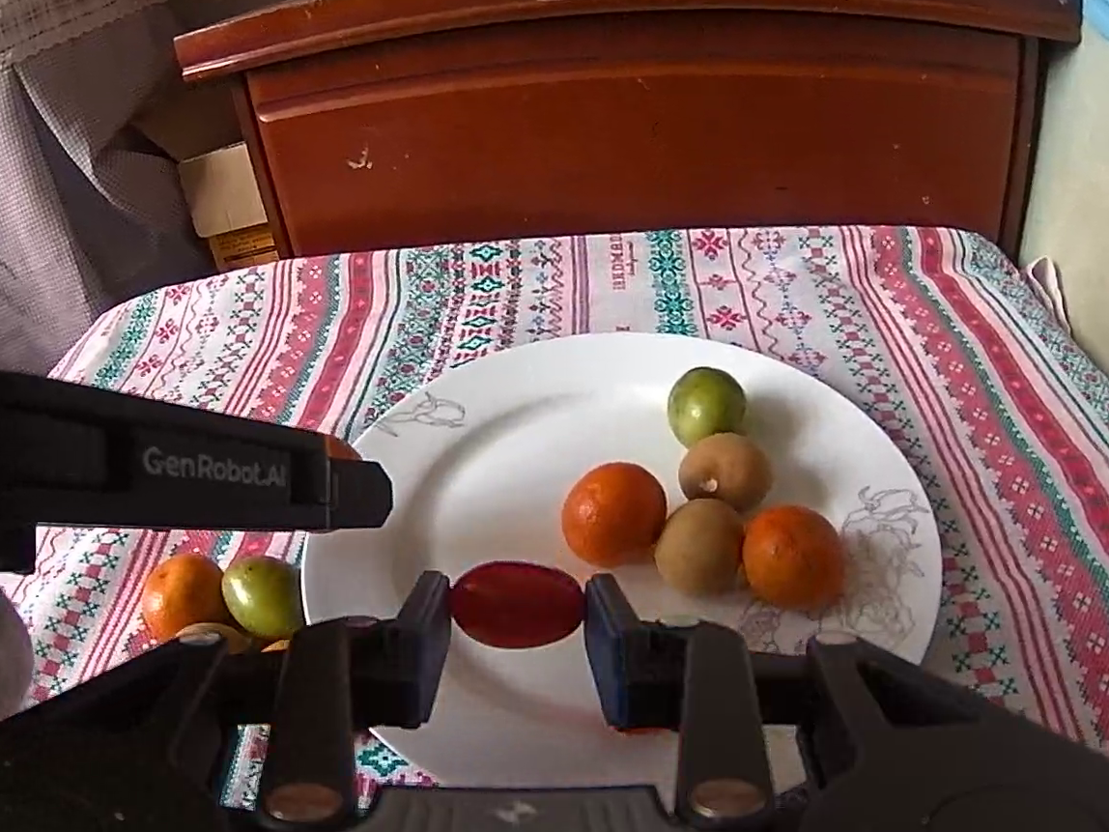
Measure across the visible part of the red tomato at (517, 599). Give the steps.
Actual size: about 1.7 cm
Endpoints: (517, 561), (517, 649)
Size in the image = 649 - 561 = 88 px
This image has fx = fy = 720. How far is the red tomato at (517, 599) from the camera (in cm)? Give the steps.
Distance from the camera = focal length * actual size / size in the image = 720 * 1.7 / 88 = 13.9 cm
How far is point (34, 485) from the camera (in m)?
0.077
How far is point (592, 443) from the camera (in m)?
0.268
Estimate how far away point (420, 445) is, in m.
0.267
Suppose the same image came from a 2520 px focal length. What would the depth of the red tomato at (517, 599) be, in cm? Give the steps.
Distance from the camera = focal length * actual size / size in the image = 2520 * 1.7 / 88 = 48.7 cm
